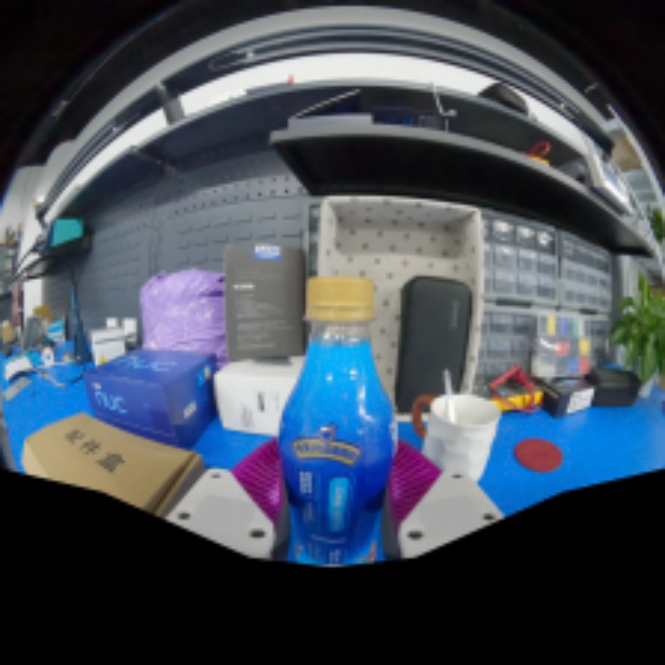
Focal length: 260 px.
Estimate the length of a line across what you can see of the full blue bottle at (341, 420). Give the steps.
True size: about 4.6 cm
Opposite edges: (280, 420), (393, 420)
Size in pixels = 393 - 280 = 113 px
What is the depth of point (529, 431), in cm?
30.6
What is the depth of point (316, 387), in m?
0.096
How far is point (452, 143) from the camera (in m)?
0.269
